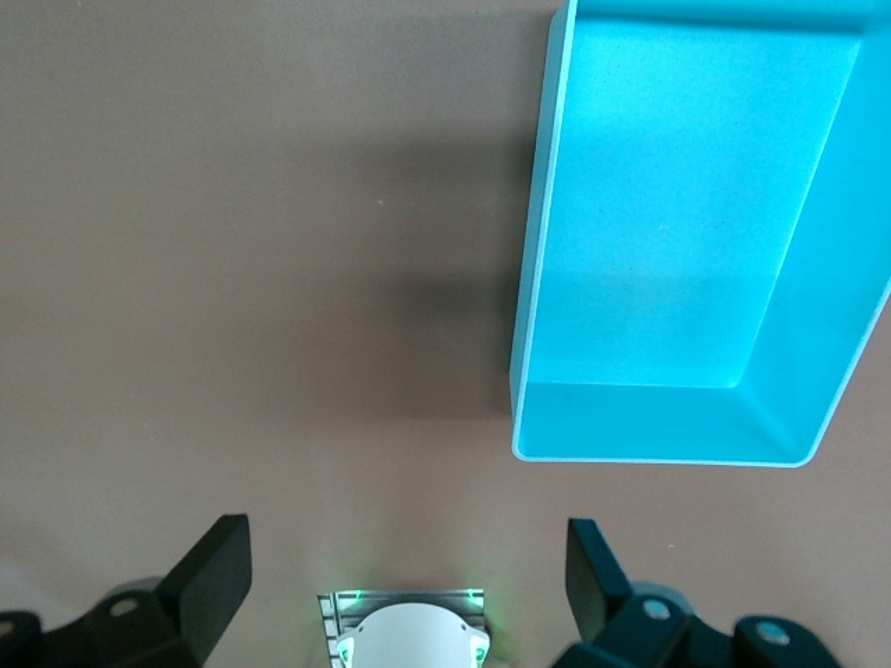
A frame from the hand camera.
the turquoise bin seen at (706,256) forward separation from the gripper tips along the approach axis ... 29.3 centimetres
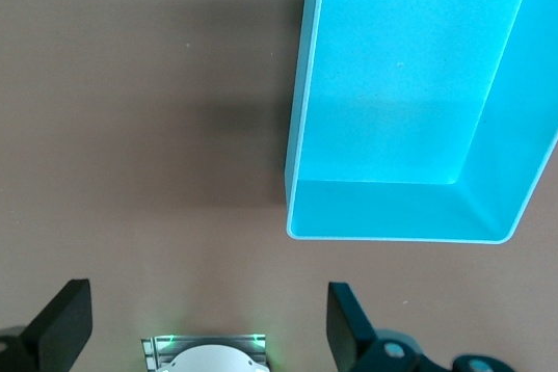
the turquoise bin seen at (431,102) forward separation from the gripper tips along the approach axis ... 29.8 centimetres
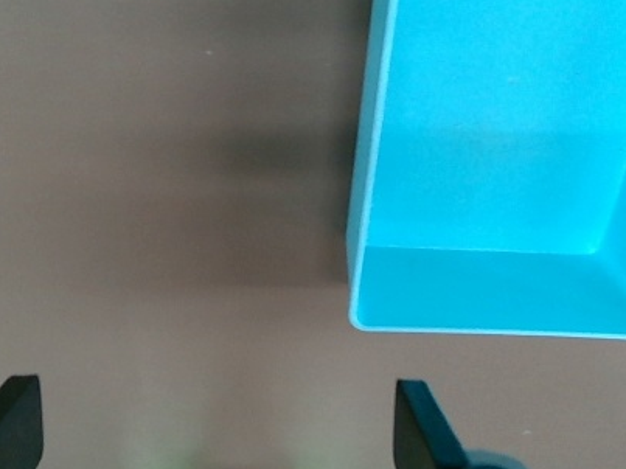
the turquoise bin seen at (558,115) forward separation from the gripper tips along the approach axis ... 30.7 centimetres
